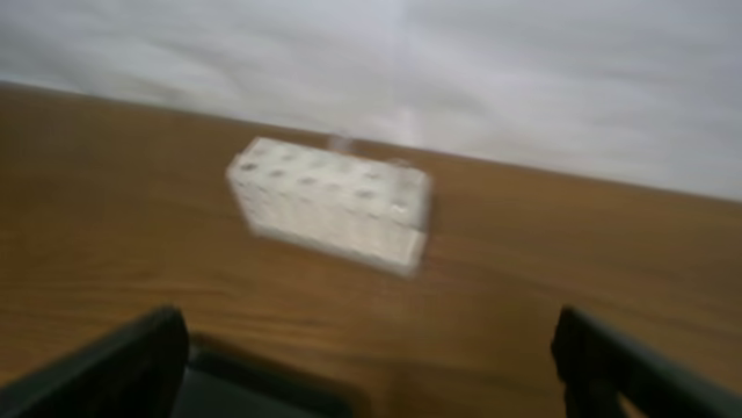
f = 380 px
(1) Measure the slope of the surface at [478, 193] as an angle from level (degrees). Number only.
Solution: 0
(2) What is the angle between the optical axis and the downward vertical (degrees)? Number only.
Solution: 43
